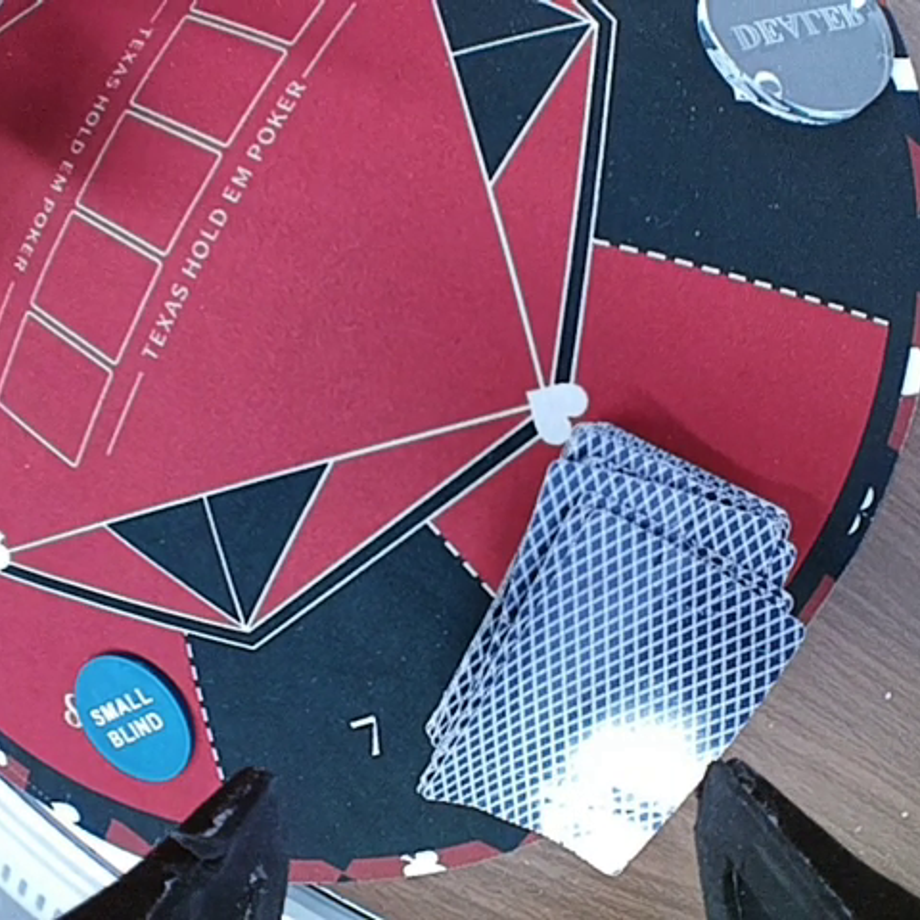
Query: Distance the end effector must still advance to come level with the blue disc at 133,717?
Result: Counting only the direction the gripper points, the blue disc at 133,717 is ahead of the jaw tips by 0.074 meters.
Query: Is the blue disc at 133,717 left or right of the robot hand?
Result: With the gripper as reference, the blue disc at 133,717 sits to the left.
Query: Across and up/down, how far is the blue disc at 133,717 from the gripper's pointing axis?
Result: To line the gripper up with the blue disc at 133,717 in its own frame, it should move 0.119 meters to the left and 0.069 meters down.
